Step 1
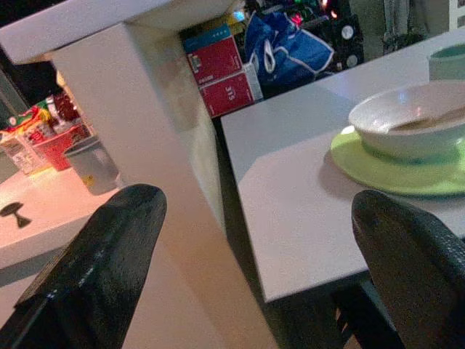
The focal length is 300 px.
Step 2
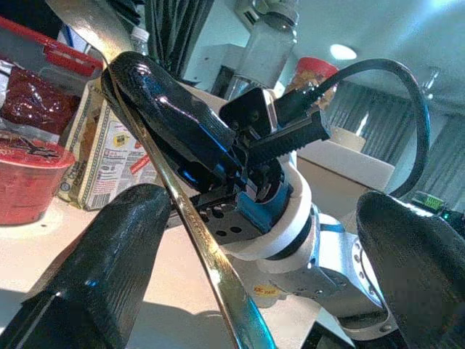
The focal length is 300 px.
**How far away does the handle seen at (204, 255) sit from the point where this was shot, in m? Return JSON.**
{"result_m": 0.092}

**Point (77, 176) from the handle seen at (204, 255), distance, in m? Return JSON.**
{"result_m": 0.386}

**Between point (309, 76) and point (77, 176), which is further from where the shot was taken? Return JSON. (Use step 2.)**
{"result": "point (309, 76)"}

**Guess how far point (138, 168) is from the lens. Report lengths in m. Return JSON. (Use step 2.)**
{"result_m": 0.470}

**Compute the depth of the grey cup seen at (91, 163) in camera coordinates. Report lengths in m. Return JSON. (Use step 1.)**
{"result_m": 0.430}

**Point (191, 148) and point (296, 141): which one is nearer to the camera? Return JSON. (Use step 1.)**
{"result": "point (191, 148)"}

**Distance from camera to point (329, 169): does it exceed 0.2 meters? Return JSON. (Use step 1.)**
{"result": true}

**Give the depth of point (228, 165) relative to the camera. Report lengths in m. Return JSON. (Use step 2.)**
{"result_m": 0.132}

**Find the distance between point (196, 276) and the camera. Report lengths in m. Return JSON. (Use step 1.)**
{"result_m": 0.478}

